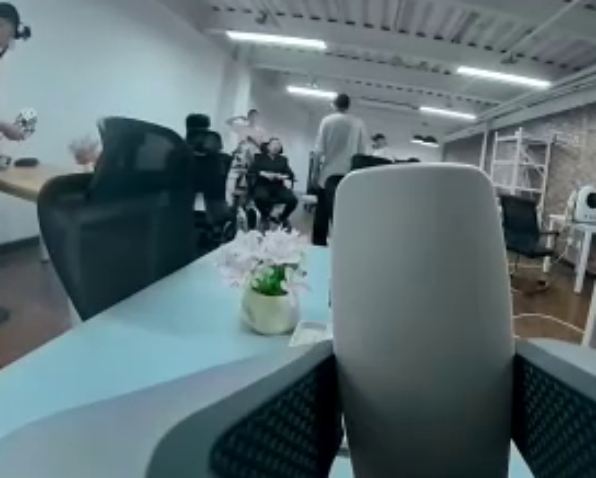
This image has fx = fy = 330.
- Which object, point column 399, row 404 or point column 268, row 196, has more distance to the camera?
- point column 268, row 196
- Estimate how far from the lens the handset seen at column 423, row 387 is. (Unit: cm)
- 9 centimeters
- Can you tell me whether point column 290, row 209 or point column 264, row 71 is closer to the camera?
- point column 290, row 209
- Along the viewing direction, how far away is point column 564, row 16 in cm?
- 207 centimeters
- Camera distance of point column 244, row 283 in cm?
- 63 centimeters
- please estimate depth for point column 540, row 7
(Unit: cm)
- 210 centimeters
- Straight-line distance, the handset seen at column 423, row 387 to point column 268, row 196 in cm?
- 418 centimeters
